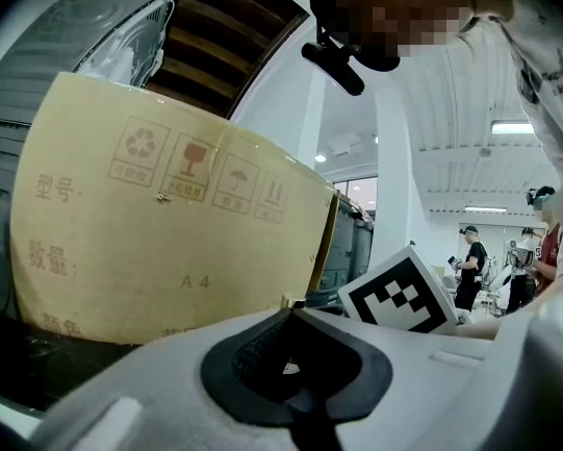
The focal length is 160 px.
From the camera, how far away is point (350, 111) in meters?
3.68

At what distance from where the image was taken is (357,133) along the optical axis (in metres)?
4.38

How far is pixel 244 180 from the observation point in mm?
196

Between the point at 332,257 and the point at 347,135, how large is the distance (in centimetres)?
523.3

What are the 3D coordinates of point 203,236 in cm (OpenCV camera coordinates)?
(-9.2, 1.3, 17.5)

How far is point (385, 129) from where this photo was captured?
1.08 m

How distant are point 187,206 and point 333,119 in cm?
528.7

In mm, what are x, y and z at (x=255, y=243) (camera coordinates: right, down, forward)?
(-37, 25, 222)

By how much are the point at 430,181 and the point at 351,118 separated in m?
2.80

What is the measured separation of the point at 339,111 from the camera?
12.342 feet

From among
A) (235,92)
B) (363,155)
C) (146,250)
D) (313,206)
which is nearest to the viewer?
(146,250)

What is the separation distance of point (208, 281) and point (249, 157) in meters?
0.17

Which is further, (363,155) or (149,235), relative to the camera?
(363,155)

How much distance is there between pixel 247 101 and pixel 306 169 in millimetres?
1798

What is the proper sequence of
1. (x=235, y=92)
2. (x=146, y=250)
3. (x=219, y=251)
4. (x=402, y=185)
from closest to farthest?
1. (x=146, y=250)
2. (x=219, y=251)
3. (x=402, y=185)
4. (x=235, y=92)

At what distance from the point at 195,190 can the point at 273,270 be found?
166 millimetres

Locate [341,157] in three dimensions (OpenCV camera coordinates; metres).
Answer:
(2.259, -2.586, 5.483)

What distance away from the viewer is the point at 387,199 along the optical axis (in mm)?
1002

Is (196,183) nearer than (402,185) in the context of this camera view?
Yes

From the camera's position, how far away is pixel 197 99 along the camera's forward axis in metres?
1.21

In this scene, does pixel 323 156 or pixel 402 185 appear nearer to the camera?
pixel 402 185

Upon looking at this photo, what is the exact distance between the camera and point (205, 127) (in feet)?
0.51

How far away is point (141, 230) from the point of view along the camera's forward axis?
0.13 meters
